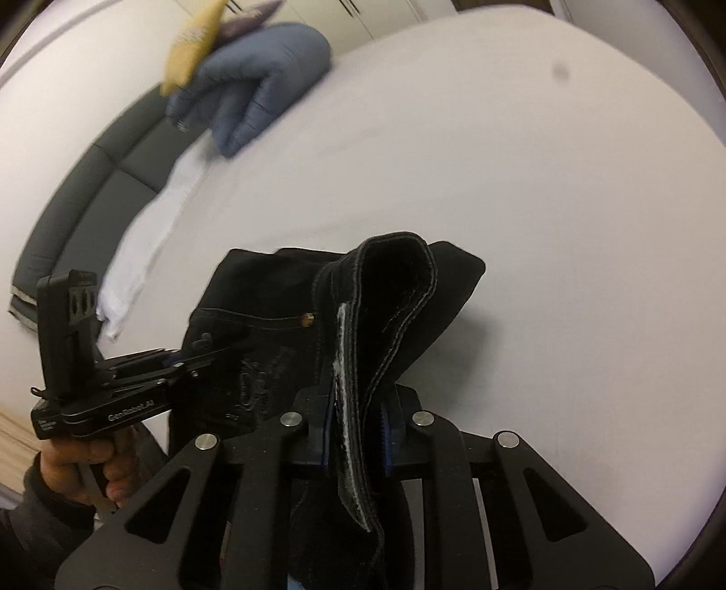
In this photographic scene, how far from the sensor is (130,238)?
90.2 centimetres

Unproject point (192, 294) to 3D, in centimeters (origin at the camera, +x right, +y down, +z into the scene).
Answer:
(-30.0, -0.1, 44.4)

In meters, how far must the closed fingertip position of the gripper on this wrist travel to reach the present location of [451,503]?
0.09

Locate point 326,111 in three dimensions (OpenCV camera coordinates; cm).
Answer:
(-7.5, -41.7, 54.0)

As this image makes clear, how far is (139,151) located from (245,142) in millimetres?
1063

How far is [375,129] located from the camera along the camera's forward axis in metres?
0.37

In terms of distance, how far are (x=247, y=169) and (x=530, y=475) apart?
73.1cm

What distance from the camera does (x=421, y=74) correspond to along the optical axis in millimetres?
409

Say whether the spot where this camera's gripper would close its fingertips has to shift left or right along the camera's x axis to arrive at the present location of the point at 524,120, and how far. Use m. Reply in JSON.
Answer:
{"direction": "right", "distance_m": 0.179}

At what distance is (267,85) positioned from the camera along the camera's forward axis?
2.053 ft

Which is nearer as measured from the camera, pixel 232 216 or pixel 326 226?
pixel 326 226

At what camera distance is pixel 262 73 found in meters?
0.60

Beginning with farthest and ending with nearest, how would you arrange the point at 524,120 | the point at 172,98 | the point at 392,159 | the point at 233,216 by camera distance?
1. the point at 172,98
2. the point at 233,216
3. the point at 392,159
4. the point at 524,120

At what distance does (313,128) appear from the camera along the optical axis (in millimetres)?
513

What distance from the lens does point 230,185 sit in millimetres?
611

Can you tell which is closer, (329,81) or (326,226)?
(326,226)

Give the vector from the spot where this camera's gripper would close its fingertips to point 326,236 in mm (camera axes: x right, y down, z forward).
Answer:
(-36, -100, 172)

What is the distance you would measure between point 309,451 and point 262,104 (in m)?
0.91

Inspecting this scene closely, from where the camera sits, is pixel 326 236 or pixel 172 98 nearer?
pixel 326 236

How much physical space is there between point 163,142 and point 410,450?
1958mm

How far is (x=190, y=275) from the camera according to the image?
19.32 inches

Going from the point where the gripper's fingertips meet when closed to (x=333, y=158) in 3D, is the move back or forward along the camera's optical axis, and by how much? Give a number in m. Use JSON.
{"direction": "forward", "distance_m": 0.257}

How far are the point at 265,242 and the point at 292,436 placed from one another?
0.34 m

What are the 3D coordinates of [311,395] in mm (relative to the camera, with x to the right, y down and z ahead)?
(-16, 34, 90)

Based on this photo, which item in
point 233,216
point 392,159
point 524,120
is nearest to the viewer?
point 524,120

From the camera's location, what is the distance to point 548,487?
0.148 feet

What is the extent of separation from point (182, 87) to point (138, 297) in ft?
2.51
